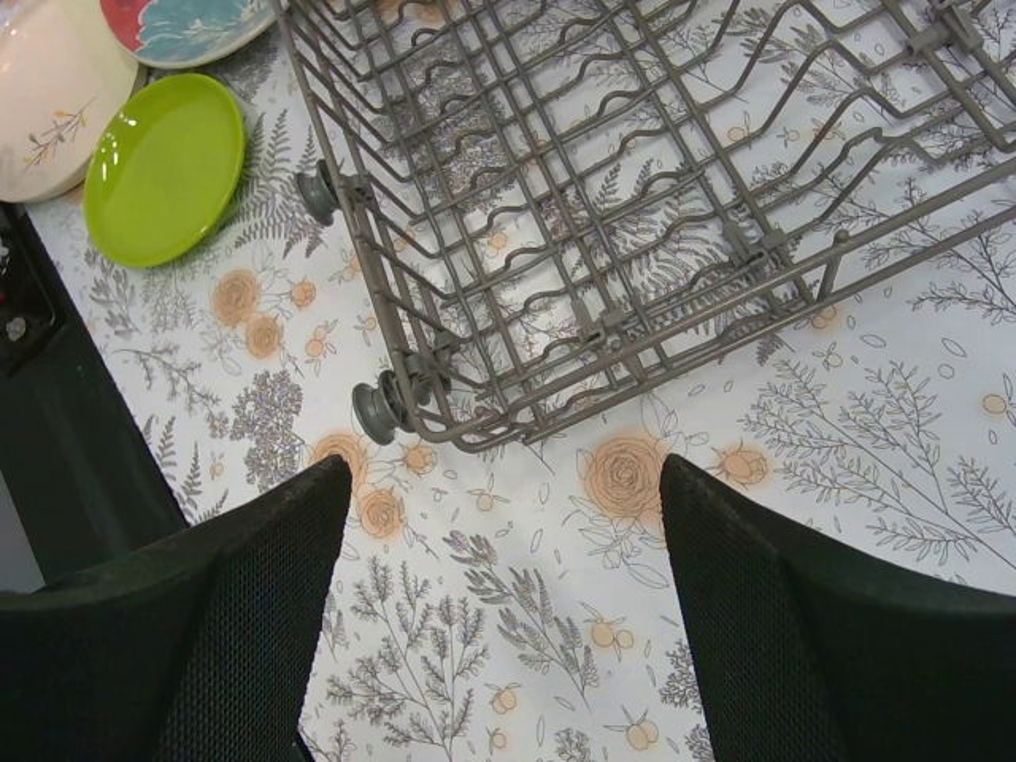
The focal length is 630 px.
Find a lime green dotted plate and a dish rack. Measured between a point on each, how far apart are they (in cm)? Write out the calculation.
Lime green dotted plate: pixel (167, 162), depth: about 46.3 cm
Dish rack: pixel (594, 197), depth: about 34.6 cm
Gap in the image plane: about 31.0 cm
Depth gap = 46.3 - 34.6 = 11.7 cm
Distance = sqrt(gap in the image plane^2 + depth gap^2) = sqrt(31.0^2 + 11.7^2) = 33.1 cm
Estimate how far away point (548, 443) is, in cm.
33.1
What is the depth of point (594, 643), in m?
0.304
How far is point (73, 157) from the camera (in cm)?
50.1
